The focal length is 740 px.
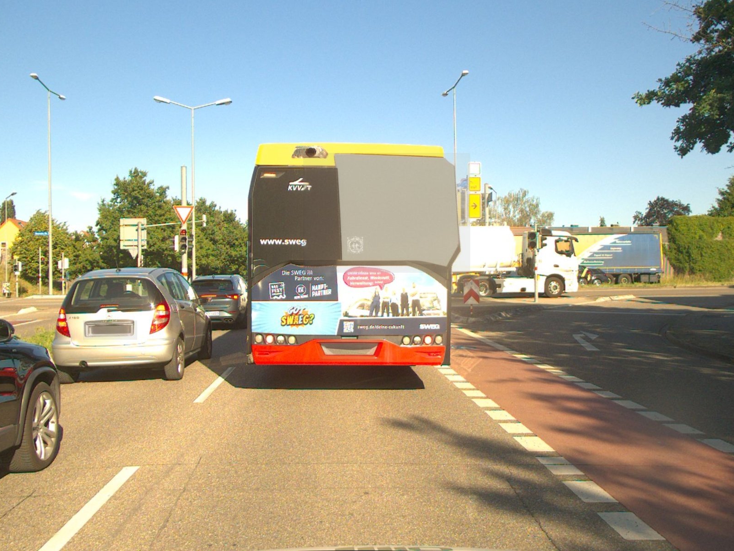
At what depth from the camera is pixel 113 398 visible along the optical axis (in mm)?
9233

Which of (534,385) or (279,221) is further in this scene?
(534,385)

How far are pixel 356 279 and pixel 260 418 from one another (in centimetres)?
233

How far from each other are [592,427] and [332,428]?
3.03 m

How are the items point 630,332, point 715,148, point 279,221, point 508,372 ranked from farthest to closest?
point 630,332 > point 715,148 > point 508,372 > point 279,221

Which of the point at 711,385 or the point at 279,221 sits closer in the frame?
the point at 279,221

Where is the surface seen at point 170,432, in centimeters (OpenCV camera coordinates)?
(-192, 146, 722)

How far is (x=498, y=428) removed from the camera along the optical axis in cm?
743

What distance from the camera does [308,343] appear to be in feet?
29.7

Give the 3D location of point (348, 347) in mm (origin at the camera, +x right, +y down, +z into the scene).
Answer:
(-224, 847, 9202)

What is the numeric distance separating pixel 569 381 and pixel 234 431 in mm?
5407

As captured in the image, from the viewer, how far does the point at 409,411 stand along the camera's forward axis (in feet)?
27.4

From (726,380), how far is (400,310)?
17.5 feet

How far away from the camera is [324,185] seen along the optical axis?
904 centimetres

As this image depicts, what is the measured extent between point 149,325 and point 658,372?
790cm

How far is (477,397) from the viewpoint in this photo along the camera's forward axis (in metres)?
9.15

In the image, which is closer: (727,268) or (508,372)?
(508,372)

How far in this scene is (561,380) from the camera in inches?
423

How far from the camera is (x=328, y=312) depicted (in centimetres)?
902

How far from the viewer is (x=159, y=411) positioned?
331 inches

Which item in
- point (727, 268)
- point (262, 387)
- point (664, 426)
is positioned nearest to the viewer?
point (664, 426)

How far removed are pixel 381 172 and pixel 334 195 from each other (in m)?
0.63

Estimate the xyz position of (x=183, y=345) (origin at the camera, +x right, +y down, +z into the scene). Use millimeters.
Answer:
(-2694, 980, 10850)
